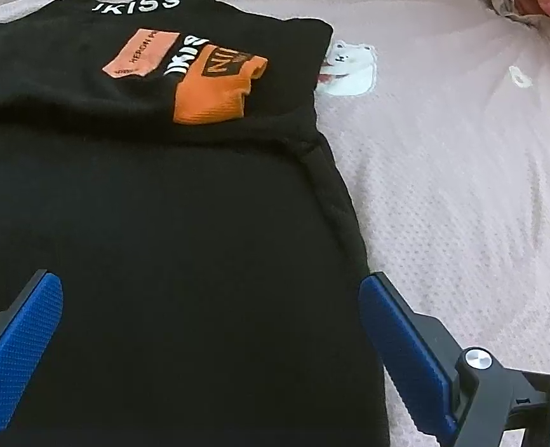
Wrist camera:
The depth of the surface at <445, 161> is 25.8 cm.
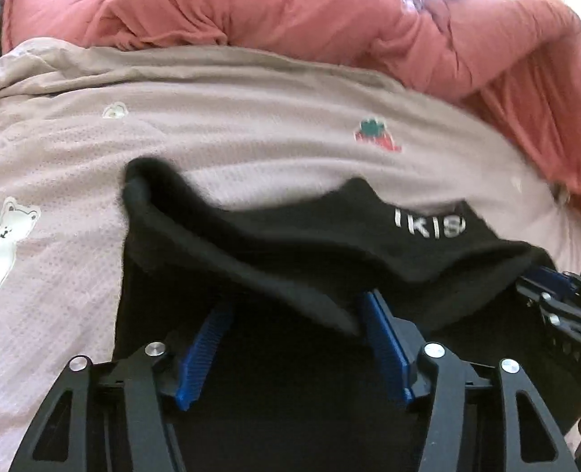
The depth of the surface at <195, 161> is 21.2 cm.
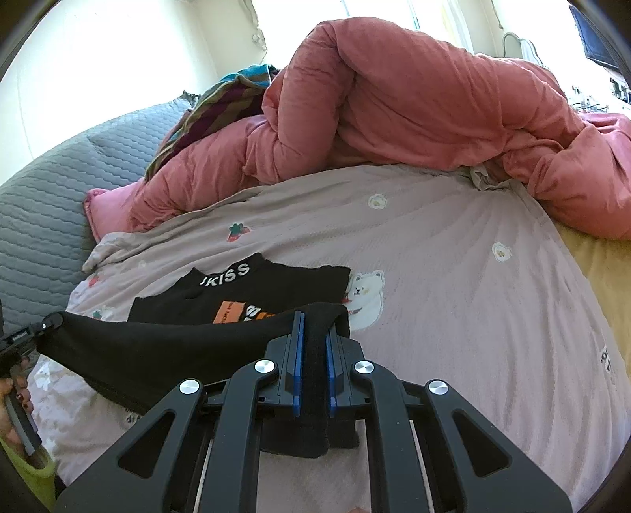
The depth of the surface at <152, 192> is 54.1 cm.
